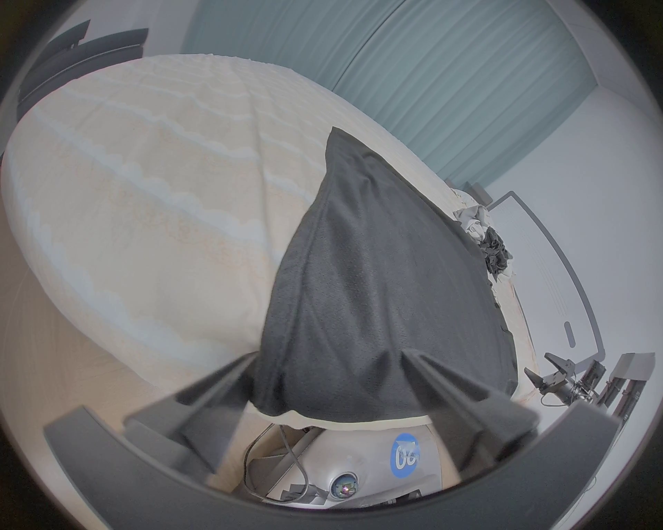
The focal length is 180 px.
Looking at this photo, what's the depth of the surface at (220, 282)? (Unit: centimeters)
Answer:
8.8cm or so.
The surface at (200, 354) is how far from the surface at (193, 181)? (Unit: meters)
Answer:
Approximately 0.116m.
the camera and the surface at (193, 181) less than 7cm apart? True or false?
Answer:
False.
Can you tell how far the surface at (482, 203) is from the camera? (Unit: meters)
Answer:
Close to 1.363m.
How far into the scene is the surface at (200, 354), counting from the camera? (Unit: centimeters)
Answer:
I'd say 7.0cm.
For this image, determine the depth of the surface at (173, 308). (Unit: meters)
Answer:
Close to 0.070m.
